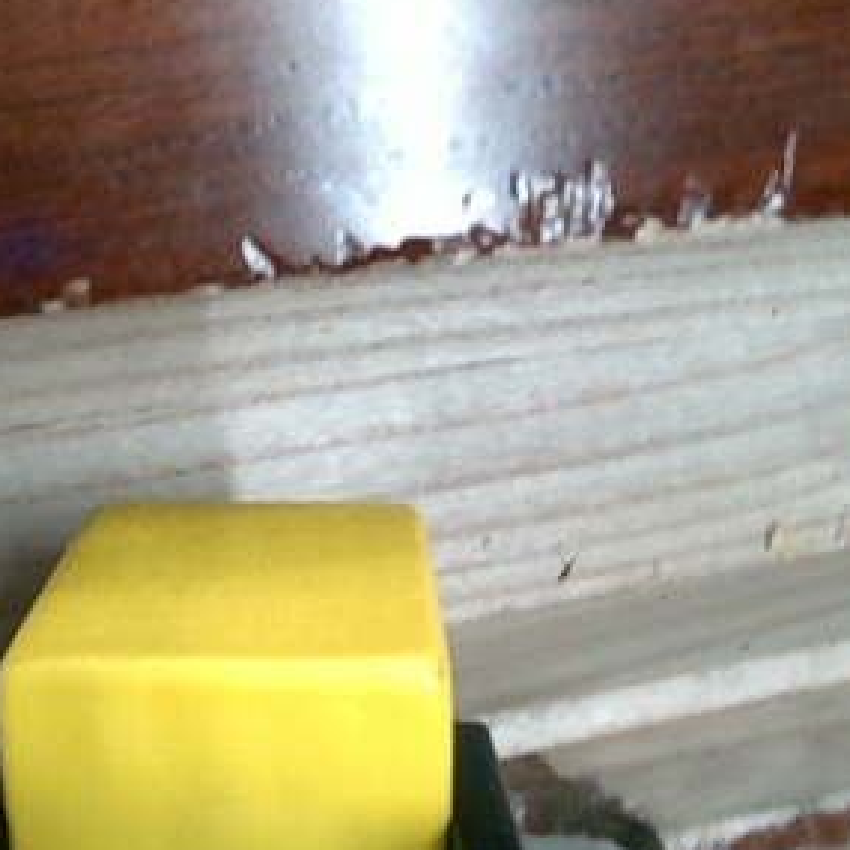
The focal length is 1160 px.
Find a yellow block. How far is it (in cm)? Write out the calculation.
Pixel: (222, 681)
Endpoints: (4, 769), (451, 769)
Size in the image = 451 - 4 = 447 px
Actual size: about 5.0 cm
Depth = focal length * actual size / size in the image = 1160 * 5.0 / 447 = 13.0 cm
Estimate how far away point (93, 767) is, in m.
0.129
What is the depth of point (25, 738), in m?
0.128
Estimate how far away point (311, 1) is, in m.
0.132
